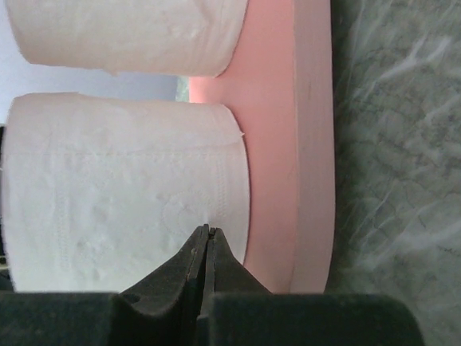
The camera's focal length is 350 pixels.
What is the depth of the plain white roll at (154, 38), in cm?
15.9
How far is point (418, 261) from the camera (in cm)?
10.6
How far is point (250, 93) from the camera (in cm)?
16.0
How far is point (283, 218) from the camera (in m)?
0.131
